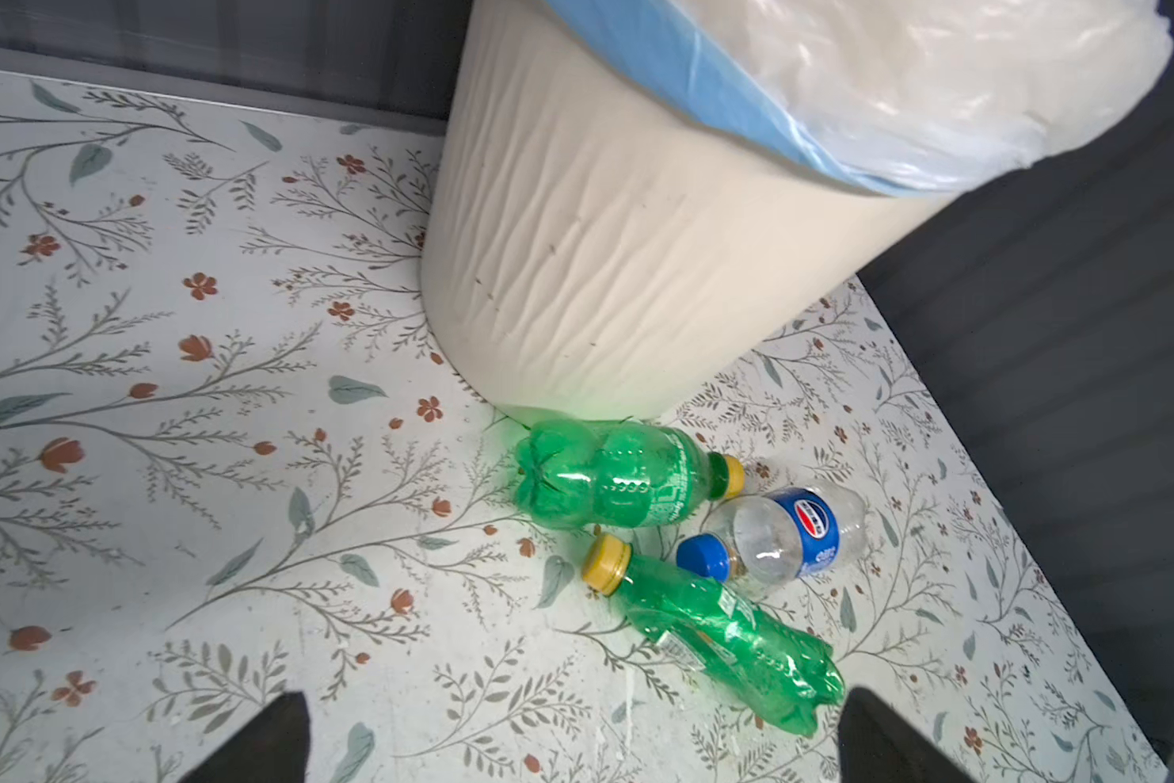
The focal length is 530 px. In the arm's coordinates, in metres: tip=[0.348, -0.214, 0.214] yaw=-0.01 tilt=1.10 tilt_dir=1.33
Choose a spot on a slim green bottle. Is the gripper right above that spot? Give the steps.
Slim green bottle: at (699, 622)
Spot straight below the gripper: (384, 768)
Error right in the picture ≈ 0.142 m
Error up in the picture ≈ 0.061 m
Picture right, in the arm's axes = (cos(yaw), sin(yaw)) = (cos(-0.01), sin(-0.01)) = (1.000, -0.010)
Picture up, in the arm's axes = (-sin(yaw), cos(yaw)) = (0.010, 1.000)
Move = error right × picture right + error up × picture up = 0.142 × (1.000, -0.010) + 0.061 × (0.010, 1.000) = (0.143, 0.060) m
Goal = tip + move = (0.348, -0.214) + (0.143, 0.060) = (0.491, -0.154) m
Length of the move = √(0.143² + 0.060²) = 0.155 m
Lined up (within 0.02 m)? 0.155 ≥ 0.02, so no
